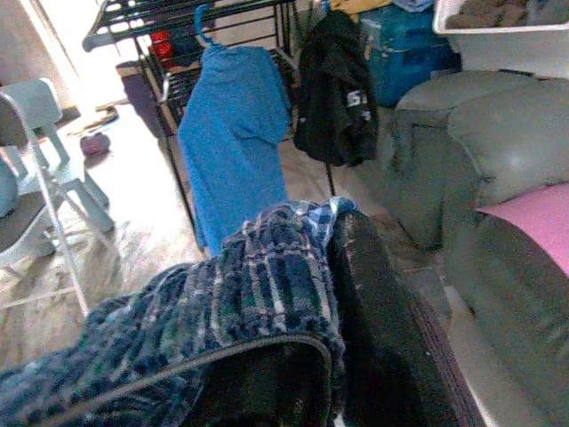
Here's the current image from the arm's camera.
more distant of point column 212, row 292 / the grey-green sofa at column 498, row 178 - The grey-green sofa at column 498, row 178
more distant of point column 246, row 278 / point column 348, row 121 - Point column 348, row 121
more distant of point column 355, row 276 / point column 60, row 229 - Point column 60, row 229
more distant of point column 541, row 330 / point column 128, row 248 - Point column 128, row 248
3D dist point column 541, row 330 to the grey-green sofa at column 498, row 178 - 281 millimetres
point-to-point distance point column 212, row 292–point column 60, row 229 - 1198 millimetres
